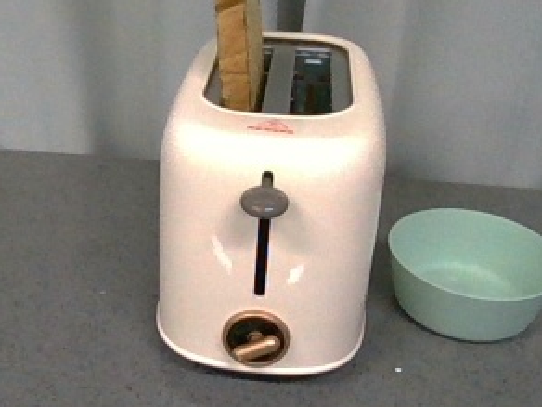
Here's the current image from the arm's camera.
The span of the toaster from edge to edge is 12.0 centimetres.
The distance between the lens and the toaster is 36.9 centimetres.
